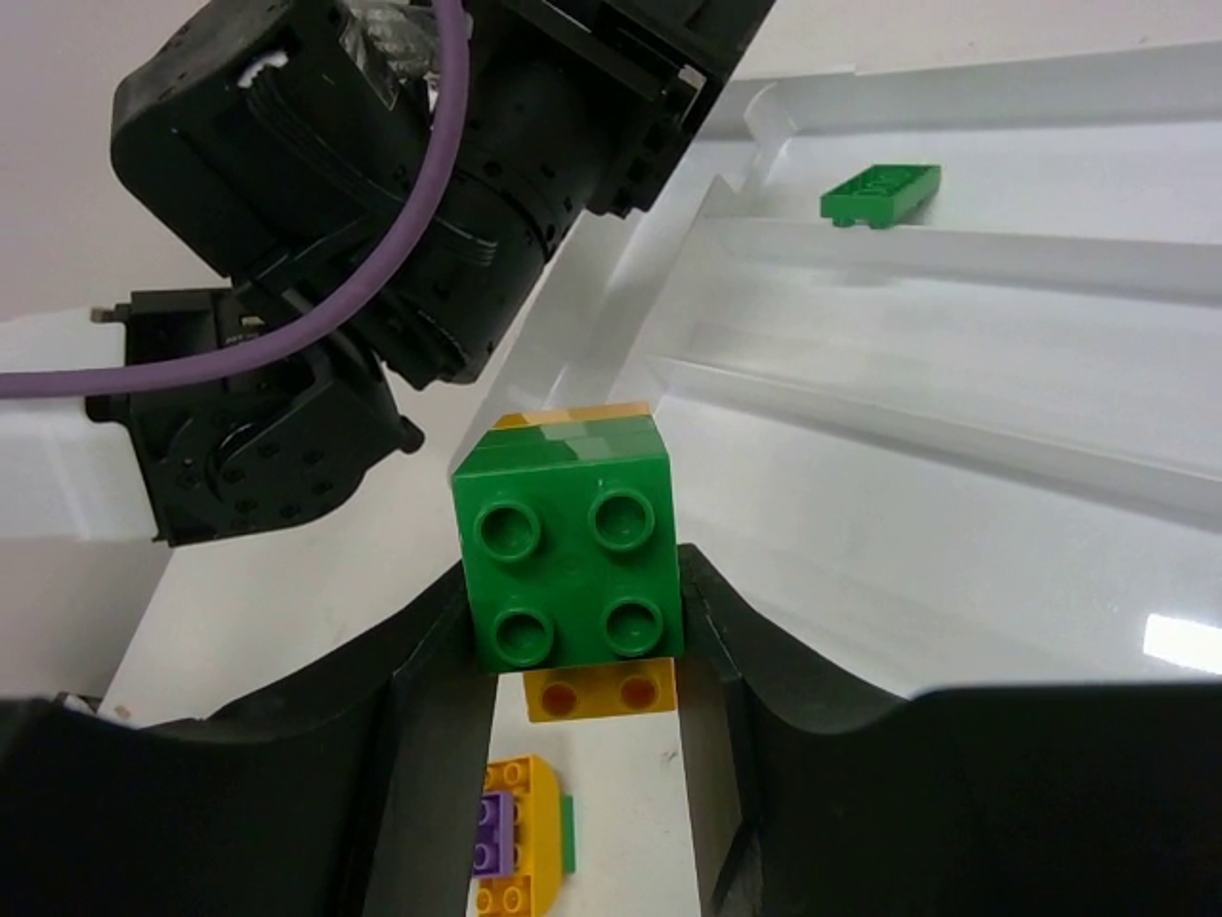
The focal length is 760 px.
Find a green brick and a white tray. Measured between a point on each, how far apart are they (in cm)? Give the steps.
Green brick: at (566, 520), depth ≈ 11.2 cm
White tray: at (944, 425), depth ≈ 27.8 cm
Gap in the image plane ≈ 13.1 cm
Depth gap = 27.8 − 11.2 = 16.6 cm
Distance = √(gap in the image plane² + depth gap²) = √(13.1² + 16.6²) = 21.1 cm
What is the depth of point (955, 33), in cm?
38.0
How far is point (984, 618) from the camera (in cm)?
27.0
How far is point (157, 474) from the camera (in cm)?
22.0
